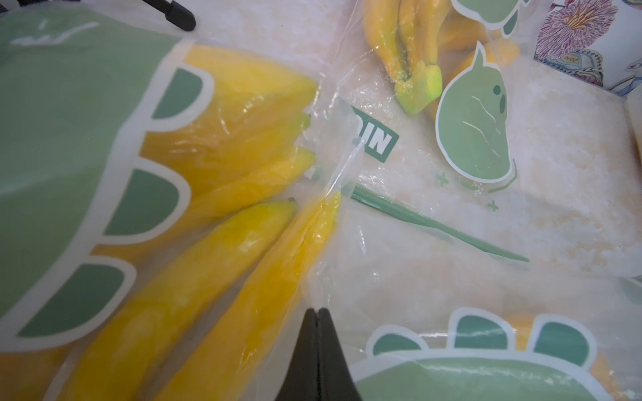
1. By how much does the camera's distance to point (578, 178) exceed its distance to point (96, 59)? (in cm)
19.7
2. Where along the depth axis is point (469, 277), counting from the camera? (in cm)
19.6
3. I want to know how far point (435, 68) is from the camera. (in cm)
19.9
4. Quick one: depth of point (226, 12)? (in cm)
22.4
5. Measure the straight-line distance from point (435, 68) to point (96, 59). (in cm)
22.6
